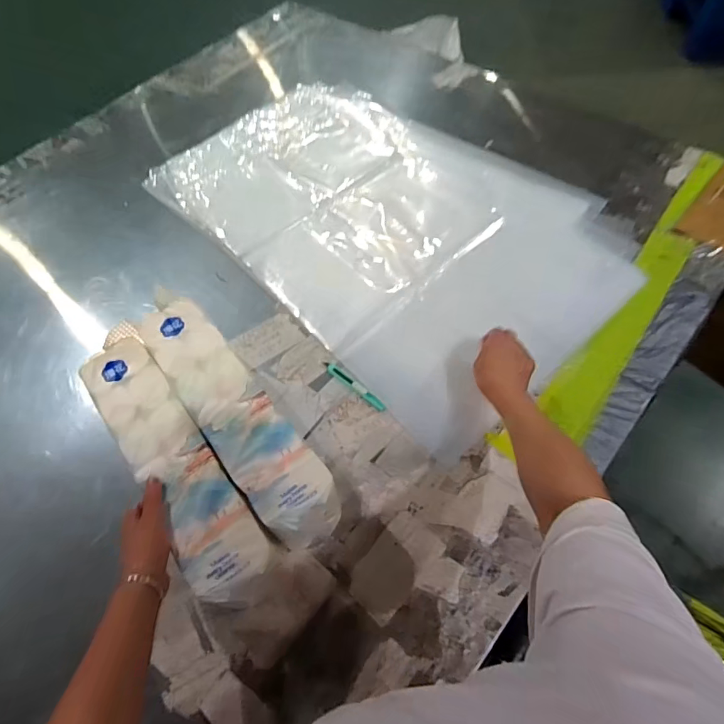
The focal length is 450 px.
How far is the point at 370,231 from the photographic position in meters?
0.867

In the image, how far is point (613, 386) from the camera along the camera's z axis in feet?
2.324

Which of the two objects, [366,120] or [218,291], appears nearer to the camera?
[218,291]

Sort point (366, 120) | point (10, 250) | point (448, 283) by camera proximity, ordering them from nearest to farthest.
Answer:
point (448, 283)
point (10, 250)
point (366, 120)

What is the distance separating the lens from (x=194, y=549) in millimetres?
495

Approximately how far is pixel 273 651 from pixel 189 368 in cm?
37.4

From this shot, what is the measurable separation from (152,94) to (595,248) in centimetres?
115.5

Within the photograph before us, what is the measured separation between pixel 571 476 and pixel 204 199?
86.7 cm

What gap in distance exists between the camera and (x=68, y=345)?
798mm

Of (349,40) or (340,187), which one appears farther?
(349,40)

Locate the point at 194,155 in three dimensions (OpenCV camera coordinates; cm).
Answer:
(-37.3, -45.7, 100.9)

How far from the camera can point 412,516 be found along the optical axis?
2.057ft

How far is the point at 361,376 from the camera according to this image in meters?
0.728

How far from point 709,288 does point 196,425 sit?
85.0 centimetres

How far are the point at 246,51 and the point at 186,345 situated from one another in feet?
3.503

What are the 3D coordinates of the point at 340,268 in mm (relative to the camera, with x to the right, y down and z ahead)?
(-39, -170, 833)

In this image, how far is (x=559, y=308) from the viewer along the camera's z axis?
0.766m

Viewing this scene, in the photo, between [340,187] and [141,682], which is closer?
[141,682]

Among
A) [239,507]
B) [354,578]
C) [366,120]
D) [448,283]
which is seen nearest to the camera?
[239,507]

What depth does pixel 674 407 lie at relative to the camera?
1.480 m

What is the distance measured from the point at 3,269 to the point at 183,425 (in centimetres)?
63.3

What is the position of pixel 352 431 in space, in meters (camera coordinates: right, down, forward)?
(-0.015, 0.107, 0.695)

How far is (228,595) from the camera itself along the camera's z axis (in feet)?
1.548
